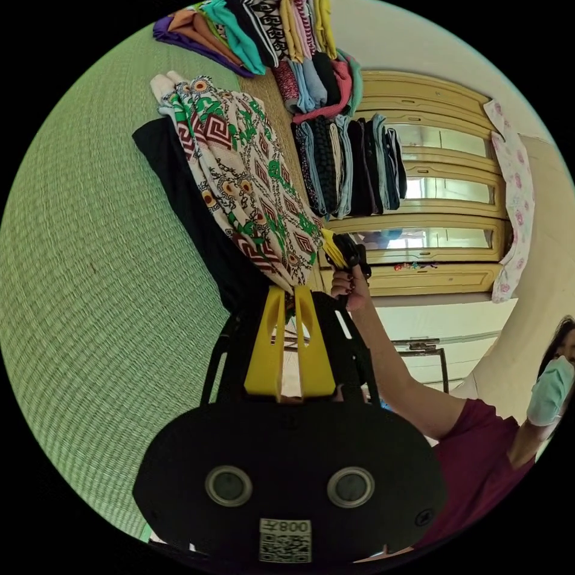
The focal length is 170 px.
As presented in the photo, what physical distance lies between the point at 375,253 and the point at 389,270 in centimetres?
24.5

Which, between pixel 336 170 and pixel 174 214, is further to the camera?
pixel 336 170

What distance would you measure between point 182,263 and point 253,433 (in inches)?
9.66

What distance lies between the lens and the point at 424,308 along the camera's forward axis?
1.691 metres

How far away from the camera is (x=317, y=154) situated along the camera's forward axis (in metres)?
0.735

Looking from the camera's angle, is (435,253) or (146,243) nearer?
(146,243)

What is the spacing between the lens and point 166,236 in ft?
0.650

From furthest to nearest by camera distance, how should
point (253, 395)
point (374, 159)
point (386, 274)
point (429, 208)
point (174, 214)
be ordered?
point (386, 274) → point (429, 208) → point (374, 159) → point (174, 214) → point (253, 395)

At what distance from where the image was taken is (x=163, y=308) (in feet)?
0.627

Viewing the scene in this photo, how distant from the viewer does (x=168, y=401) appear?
168mm

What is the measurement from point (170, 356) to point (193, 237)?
0.572ft

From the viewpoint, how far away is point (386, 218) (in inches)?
54.19

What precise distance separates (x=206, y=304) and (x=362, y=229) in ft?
5.425

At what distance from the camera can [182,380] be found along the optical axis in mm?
196

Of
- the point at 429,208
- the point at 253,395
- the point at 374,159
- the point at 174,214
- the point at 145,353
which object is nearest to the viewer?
the point at 253,395

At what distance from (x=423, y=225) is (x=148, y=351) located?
195.7 cm

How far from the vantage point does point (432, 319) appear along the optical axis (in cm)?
170.2

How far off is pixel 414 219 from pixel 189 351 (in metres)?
1.870

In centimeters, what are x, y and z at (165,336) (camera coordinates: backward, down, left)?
(-18.8, 6.5, 16.4)

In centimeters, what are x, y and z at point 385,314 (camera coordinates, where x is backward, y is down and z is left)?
(-196.6, 35.0, -126.4)

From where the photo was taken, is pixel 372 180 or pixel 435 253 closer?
pixel 372 180

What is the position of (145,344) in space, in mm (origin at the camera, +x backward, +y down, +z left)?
(-159, 69, 178)

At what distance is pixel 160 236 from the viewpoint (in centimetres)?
18.9
